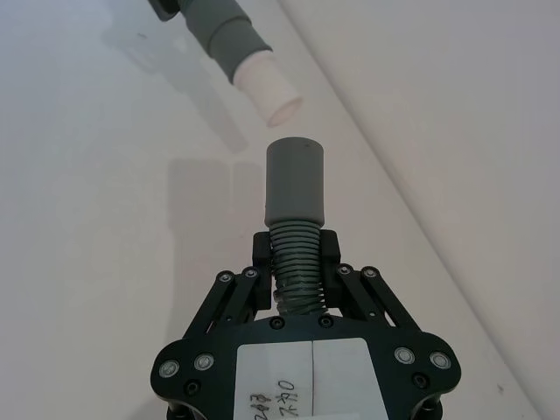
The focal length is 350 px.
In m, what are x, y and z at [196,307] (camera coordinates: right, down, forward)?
(-0.058, 0.067, 0.234)

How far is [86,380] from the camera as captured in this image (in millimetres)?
195

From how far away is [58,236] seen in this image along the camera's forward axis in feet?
0.72

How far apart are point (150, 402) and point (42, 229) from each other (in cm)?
12.7

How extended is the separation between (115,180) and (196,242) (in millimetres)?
74

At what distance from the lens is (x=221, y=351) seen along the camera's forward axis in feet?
0.34

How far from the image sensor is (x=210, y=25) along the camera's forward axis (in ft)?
0.50

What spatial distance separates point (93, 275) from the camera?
21.8 cm

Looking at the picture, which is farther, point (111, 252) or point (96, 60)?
point (96, 60)

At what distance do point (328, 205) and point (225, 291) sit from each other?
19.2 centimetres

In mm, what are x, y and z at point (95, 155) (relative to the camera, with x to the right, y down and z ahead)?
(-136, -40, 249)

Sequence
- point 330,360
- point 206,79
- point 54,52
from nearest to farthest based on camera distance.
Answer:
point 330,360, point 54,52, point 206,79

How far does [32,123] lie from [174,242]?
5.13 inches

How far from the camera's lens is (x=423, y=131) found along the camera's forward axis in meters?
0.37

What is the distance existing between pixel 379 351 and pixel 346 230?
211 millimetres

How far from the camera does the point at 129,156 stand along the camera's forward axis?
259 mm

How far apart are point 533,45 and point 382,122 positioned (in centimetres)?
15.0

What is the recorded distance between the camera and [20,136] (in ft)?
0.77

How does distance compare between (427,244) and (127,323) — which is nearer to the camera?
(127,323)

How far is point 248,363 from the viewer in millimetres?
100

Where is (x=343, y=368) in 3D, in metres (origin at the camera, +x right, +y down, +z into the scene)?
(0.018, 0.045, 0.098)

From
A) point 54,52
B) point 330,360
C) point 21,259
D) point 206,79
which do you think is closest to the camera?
point 330,360

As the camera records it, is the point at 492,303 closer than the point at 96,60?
No
